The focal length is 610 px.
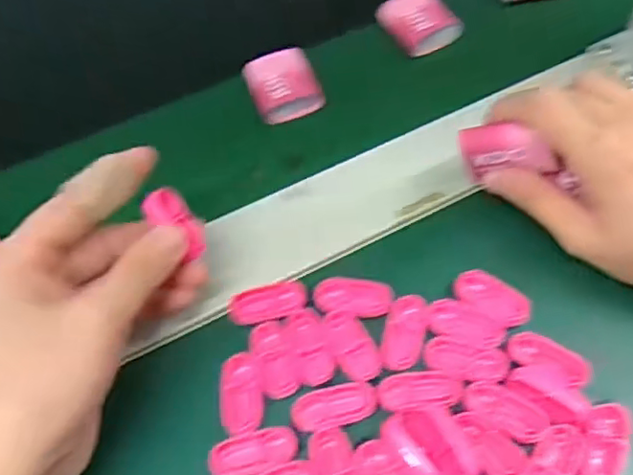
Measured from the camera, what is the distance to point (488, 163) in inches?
11.49

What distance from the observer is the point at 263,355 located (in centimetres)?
27.1

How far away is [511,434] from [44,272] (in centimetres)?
19.5

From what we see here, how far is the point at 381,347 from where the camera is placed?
270 mm

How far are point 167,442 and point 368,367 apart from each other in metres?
0.10

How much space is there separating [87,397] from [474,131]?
0.20 metres

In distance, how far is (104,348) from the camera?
0.733 feet

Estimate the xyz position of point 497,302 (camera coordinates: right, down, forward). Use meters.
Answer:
(0.082, 0.029, 0.274)

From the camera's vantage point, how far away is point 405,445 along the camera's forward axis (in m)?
0.24

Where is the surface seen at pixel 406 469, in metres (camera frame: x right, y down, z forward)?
(0.036, 0.092, 0.240)

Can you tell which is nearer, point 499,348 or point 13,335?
point 13,335

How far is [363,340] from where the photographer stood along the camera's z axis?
27.2 centimetres

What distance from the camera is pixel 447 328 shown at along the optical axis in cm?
27.1

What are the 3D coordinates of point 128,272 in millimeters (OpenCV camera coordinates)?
(-72, 13, 238)

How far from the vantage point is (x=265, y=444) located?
0.25 metres

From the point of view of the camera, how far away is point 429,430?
0.24 m

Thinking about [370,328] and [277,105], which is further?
[277,105]

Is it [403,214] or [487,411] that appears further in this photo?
[403,214]

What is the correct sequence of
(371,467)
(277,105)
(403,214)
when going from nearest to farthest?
(371,467) < (403,214) < (277,105)

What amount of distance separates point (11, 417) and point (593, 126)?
243 mm

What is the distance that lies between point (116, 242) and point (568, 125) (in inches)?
7.93

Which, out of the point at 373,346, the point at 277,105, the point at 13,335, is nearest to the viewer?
the point at 13,335

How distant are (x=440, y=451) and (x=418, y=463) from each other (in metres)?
0.01
